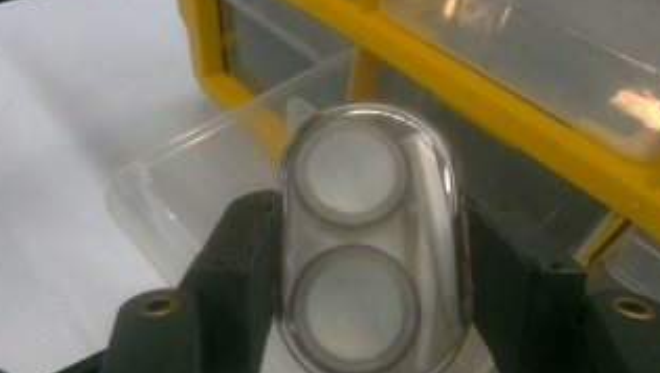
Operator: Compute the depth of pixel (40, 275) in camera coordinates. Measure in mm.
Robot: 226 mm.
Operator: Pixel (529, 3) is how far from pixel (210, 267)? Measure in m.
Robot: That's roughly 0.135 m.
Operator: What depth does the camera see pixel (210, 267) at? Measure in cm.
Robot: 6.9 cm or so.
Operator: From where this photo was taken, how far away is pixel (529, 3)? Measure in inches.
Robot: About 5.8 in.
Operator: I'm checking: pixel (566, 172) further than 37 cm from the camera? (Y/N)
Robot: N
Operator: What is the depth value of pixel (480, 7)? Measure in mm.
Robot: Its depth is about 159 mm.
